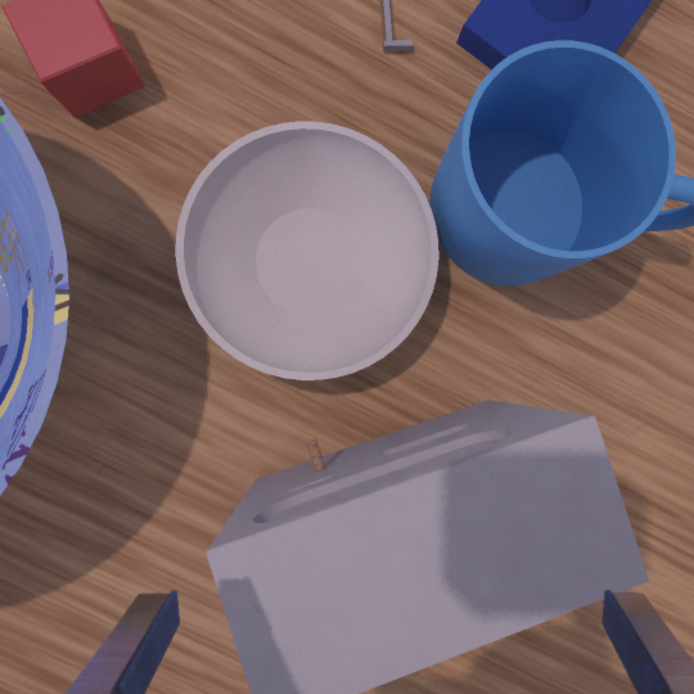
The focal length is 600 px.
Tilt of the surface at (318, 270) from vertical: 90°
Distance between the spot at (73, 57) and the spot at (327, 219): 127 millimetres
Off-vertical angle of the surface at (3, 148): 31°
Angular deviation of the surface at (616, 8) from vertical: 90°
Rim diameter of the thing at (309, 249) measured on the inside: 108 millimetres
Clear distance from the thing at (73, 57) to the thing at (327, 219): 61 millimetres
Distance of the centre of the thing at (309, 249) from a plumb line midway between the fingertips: 110 millimetres
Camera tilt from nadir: 3°
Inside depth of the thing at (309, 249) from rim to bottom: 31 millimetres
